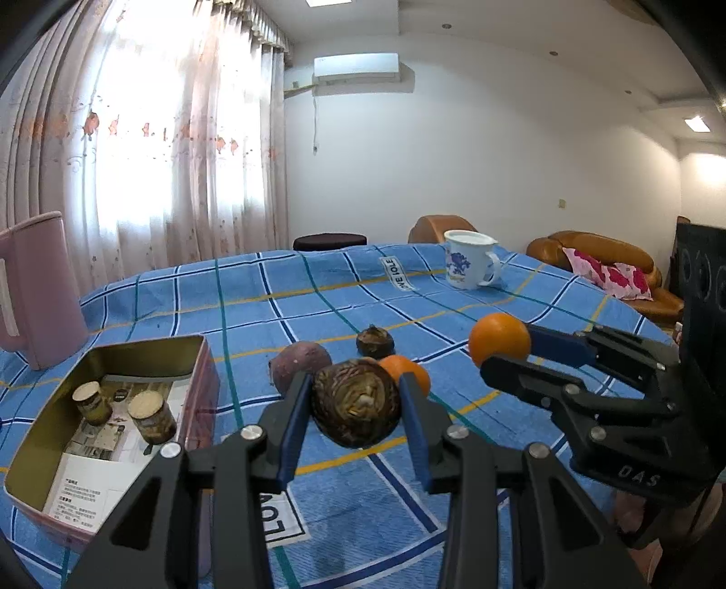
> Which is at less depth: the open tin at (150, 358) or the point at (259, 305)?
the open tin at (150, 358)
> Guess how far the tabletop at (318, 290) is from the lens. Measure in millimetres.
455 mm
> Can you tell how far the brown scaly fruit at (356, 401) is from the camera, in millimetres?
100 mm
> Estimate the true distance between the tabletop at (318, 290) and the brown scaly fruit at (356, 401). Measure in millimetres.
367 mm
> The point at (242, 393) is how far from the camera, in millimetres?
221 mm
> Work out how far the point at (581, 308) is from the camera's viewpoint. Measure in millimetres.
337 mm
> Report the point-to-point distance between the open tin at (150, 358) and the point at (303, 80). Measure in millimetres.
2965 mm
